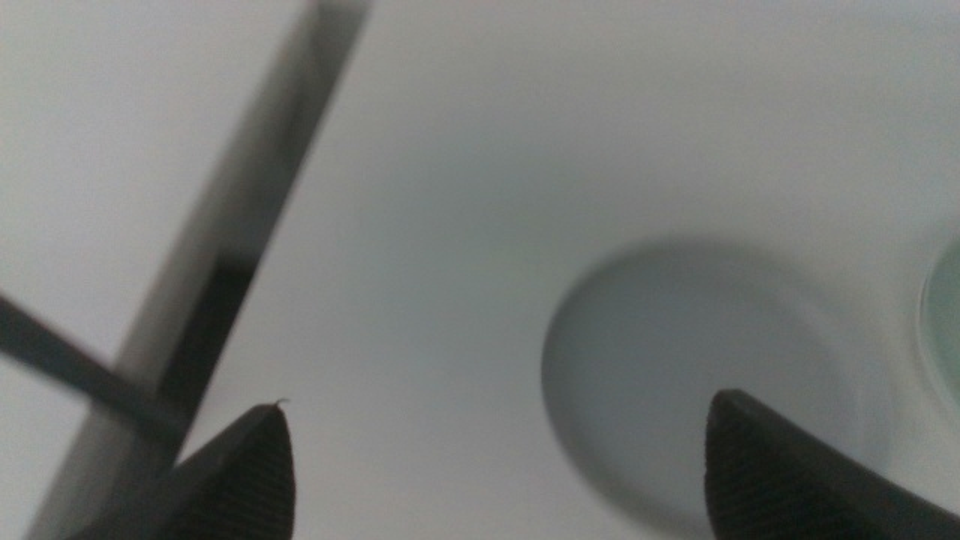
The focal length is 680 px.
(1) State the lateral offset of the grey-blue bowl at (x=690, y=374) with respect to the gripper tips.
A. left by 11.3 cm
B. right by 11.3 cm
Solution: B.
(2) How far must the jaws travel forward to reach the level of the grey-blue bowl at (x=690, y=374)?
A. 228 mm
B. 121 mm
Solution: A.
